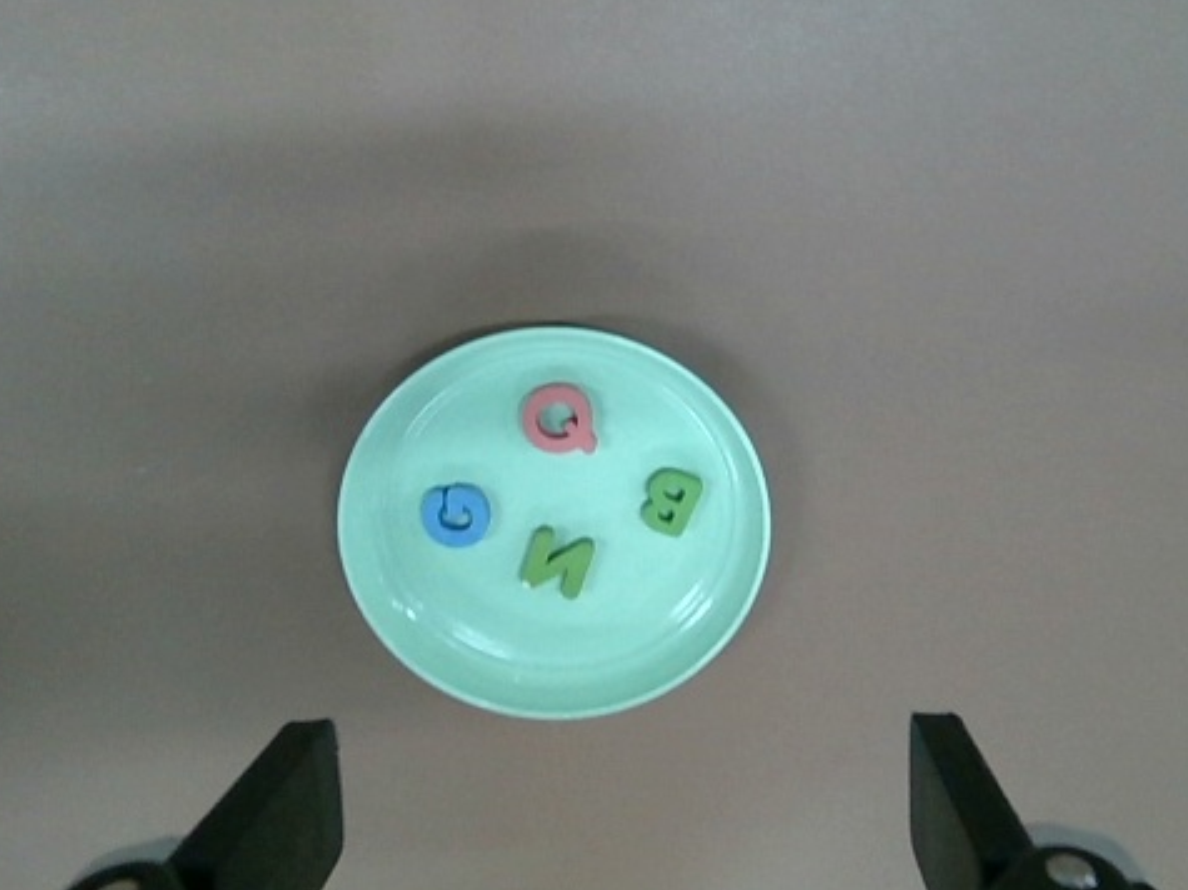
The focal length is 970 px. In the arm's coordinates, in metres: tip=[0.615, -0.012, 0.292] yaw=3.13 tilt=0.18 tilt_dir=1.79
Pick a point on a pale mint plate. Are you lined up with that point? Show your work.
Pale mint plate: at (558, 508)
Where the gripper would land: (632, 341)
Gap right in the image ≈ -0.038 m
Gap up in the image ≈ -0.088 m
Image right, in the arm's axes = (cos(yaw), sin(yaw)) = (cos(3.13), sin(3.13)) = (-1.000, 0.012)
Image up, in the arm's axes = (-sin(yaw), cos(yaw)) = (-0.012, -1.000)
Move = gap right * image right + gap up * image up = -0.038 * (-1.000, 0.012) + (-0.088) * (-0.012, -1.000) = (0.039, 0.088) m
New position = tip + move = (0.615, -0.012) + (0.039, 0.088) = (0.654, 0.076) m
Length of the move = sqrt(0.039^2 + 0.088^2) = 0.096 m
Lined up (within 0.02 m)? 0.096 >= 0.02, so no
